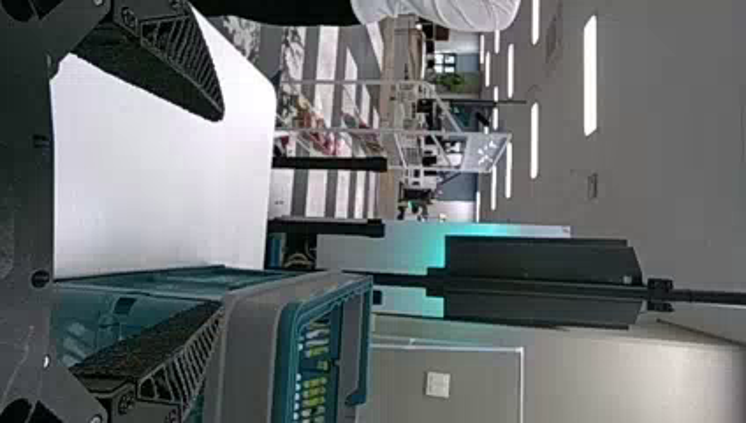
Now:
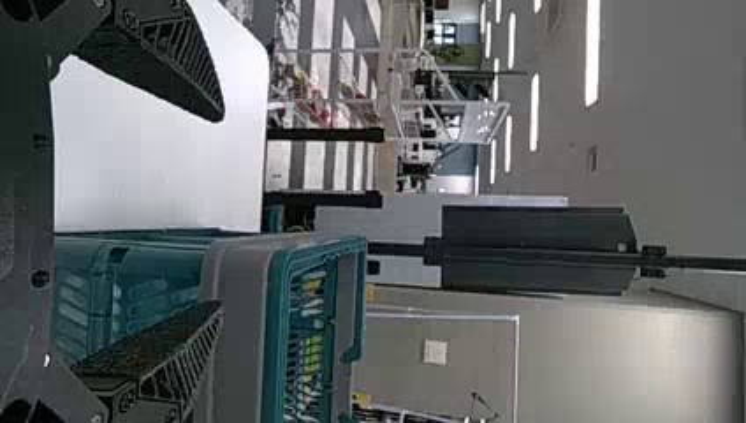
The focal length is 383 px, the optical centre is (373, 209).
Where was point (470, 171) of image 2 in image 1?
[471, 197]
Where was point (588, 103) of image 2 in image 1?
[587, 131]
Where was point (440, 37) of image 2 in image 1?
[441, 67]
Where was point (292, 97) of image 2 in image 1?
[296, 126]
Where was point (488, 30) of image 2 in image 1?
[487, 60]
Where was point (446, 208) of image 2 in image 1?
[448, 238]
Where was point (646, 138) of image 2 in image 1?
[646, 167]
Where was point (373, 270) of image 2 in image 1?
[375, 300]
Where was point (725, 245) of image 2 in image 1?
[731, 277]
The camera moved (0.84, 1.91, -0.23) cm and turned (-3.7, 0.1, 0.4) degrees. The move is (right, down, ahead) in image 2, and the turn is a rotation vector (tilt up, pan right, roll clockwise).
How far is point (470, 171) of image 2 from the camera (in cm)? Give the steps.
Same point in image 1: (471, 197)
Lens distortion: small
With the camera's turn undone = (471, 197) rotated by (3.7, -0.1, -0.4) degrees = (471, 171)
Disparity in x = 471 - 470 = 1 px, too small to triangulate
Depth by eye ≈ 576.8 cm
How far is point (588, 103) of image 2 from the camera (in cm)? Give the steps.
Same point in image 1: (587, 131)
Lens distortion: small
With the camera's turn undone = (587, 131) rotated by (3.7, -0.1, -0.4) degrees = (589, 103)
Disparity in x = 589 - 588 = 1 px, too small to triangulate
Depth by eye ≈ 403.1 cm
